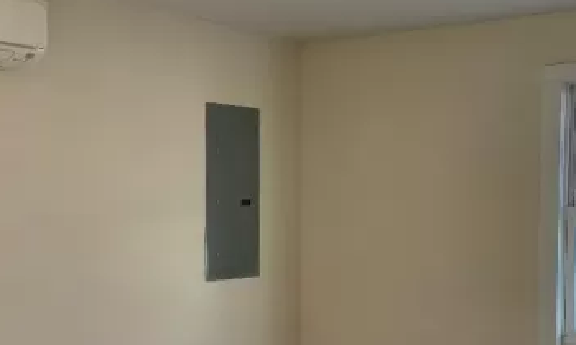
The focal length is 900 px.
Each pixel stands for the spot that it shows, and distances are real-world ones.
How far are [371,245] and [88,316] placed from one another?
1757 mm

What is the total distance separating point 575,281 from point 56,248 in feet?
8.31

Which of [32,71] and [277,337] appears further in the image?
[277,337]

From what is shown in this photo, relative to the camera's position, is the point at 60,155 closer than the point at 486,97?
Yes

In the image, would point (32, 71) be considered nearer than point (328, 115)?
Yes

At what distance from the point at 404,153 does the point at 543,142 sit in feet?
2.66

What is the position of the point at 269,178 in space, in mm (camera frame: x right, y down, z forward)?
(-109, 35, 5209)

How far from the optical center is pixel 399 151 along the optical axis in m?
5.04

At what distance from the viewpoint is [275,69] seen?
208 inches

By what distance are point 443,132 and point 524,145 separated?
1.54 ft

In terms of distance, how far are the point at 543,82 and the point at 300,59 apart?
152cm

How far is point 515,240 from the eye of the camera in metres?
4.60

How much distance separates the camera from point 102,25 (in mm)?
4210

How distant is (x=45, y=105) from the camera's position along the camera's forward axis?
3.94 m

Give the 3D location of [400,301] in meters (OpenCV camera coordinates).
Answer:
(0.63, 0.73, 5.02)

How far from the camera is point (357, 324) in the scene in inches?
204

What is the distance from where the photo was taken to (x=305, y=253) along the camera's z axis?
5.42 metres

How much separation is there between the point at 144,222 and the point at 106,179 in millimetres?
324

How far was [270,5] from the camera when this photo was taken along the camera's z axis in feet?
14.4

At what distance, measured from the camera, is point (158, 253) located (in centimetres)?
449

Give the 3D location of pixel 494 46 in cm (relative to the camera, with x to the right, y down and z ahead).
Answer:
(107, -65, 471)
